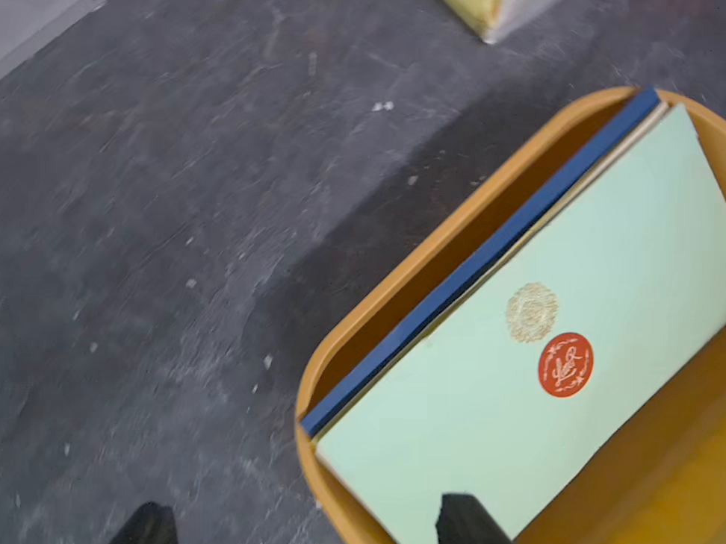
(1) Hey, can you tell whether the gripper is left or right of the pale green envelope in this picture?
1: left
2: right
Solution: 1
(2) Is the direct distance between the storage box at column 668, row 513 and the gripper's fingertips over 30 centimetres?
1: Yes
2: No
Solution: 2
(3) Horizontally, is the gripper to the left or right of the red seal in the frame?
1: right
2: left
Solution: 2
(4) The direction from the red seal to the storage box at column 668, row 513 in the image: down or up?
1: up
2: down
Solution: 2
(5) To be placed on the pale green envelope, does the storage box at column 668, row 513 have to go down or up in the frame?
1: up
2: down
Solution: 1
